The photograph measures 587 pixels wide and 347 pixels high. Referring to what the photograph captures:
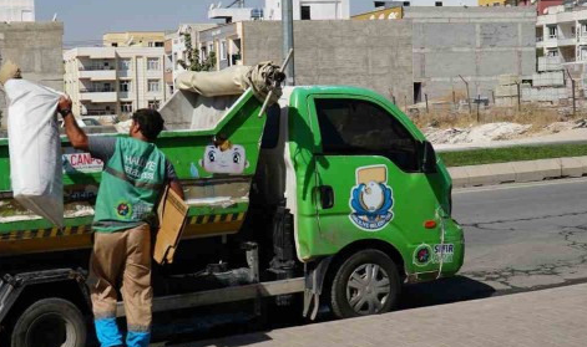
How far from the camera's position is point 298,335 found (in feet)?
24.9

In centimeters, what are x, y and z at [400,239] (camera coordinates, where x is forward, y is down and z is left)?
(862, 58, -94)

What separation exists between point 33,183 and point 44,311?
1270mm

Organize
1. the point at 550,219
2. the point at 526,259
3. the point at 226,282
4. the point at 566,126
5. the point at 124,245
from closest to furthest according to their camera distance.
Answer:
the point at 124,245, the point at 226,282, the point at 526,259, the point at 550,219, the point at 566,126

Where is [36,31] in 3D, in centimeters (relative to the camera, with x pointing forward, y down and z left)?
(5290, -779, 1407)

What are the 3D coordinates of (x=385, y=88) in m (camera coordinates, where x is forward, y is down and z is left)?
(78.88, -6.82, -7.40)

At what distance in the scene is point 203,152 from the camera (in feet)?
24.9

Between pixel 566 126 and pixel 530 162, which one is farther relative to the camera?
pixel 566 126

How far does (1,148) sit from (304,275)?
2781 mm

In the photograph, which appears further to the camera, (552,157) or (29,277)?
(552,157)

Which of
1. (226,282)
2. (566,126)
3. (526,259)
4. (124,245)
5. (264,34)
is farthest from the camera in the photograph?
(264,34)

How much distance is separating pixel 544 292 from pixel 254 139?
124 inches

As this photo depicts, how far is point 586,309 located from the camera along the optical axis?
832cm

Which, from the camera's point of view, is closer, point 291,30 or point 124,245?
point 124,245

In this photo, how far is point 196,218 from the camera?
25.0 ft

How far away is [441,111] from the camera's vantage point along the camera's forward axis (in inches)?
2261

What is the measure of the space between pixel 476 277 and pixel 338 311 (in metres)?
3.10

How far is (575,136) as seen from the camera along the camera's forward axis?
40.9m

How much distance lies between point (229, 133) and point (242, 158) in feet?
0.75

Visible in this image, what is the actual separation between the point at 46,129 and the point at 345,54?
7074 cm

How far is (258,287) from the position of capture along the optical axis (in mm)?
7964

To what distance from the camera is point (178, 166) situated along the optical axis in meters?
7.49

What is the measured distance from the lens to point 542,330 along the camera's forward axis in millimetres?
7624
